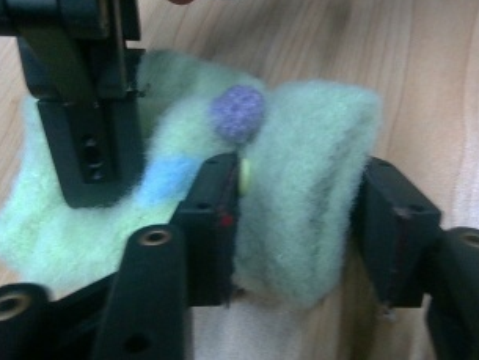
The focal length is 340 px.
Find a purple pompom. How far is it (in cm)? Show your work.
Position in the image: (237, 115)
Opposite edges: (217, 134), (259, 92)
Size in the image = √((259 − 217)² + (134 − 92)²) = 59 px
Actual size ≈ 1.7 cm
Distance = focal length × actual size / size in the image = 340 × 1.7 / 59 = 9.8 cm
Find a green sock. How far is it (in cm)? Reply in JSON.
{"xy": [300, 187], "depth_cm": 8.3}
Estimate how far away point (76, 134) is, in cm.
8.8
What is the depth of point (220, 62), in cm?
15.7
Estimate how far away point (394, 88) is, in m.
0.122
